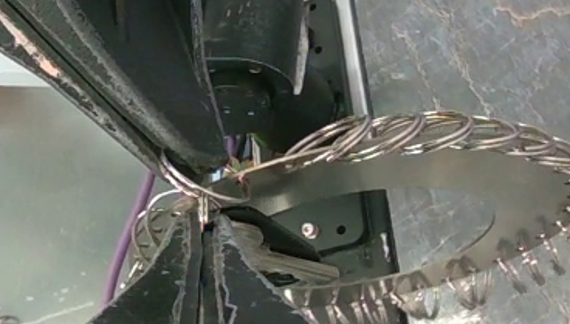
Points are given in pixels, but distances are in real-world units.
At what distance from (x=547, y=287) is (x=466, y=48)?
15.9cm

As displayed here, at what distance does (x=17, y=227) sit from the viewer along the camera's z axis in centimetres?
59.9

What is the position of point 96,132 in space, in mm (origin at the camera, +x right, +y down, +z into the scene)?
(-171, -27, 592)

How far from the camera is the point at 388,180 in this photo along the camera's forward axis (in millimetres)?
168

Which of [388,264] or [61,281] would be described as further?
[61,281]

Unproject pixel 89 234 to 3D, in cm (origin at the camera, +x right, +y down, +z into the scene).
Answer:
(-16.5, 6.1, 54.8)

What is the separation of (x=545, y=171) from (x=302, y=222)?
0.268m

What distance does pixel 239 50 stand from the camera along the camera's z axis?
1.144 ft

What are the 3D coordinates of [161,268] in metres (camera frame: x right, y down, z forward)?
(-0.020, 0.018, 0.109)

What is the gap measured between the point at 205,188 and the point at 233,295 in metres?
0.062

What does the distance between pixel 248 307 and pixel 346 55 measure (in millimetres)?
408

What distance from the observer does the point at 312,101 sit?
423 millimetres

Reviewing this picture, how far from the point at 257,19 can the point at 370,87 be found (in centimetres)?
13.6

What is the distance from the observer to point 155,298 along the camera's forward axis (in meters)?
0.095

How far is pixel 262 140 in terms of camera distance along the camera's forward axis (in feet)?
1.366

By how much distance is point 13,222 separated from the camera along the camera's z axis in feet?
1.987

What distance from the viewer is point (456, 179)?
0.567 feet

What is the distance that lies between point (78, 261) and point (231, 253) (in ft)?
1.505

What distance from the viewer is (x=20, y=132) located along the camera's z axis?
0.653 meters
